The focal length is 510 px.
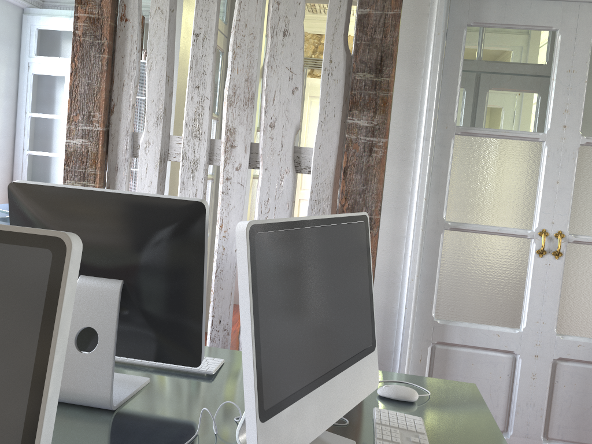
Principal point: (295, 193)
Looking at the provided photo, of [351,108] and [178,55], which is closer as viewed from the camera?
[351,108]

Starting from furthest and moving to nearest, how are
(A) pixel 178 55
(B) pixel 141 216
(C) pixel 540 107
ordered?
1. (A) pixel 178 55
2. (C) pixel 540 107
3. (B) pixel 141 216

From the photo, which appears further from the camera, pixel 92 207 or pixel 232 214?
pixel 232 214

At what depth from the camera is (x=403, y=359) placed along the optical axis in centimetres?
218

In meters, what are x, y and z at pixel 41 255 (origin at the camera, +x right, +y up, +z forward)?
(-0.28, -0.07, 0.57)

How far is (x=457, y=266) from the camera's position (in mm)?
2223

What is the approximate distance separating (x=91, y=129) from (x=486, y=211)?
180 centimetres

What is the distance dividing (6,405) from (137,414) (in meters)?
0.63

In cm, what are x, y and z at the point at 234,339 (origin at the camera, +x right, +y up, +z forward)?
(-45, -107, 374)

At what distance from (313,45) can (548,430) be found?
4.51 metres

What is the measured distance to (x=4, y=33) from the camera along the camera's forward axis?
18.2 ft

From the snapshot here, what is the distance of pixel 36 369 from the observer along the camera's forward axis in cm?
56

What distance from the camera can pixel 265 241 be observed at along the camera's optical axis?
0.87m

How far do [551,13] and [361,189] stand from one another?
1.06 metres

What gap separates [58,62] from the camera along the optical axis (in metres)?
5.75

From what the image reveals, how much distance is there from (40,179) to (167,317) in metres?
5.78

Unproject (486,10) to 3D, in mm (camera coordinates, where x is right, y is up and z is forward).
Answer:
(798, 765, 2144)

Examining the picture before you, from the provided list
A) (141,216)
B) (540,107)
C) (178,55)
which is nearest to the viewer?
(141,216)

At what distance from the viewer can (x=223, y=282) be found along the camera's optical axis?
2340mm

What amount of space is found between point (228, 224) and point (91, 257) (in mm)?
1151

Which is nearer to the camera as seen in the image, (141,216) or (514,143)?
(141,216)

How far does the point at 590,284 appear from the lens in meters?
2.16

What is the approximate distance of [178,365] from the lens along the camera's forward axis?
1.38 m
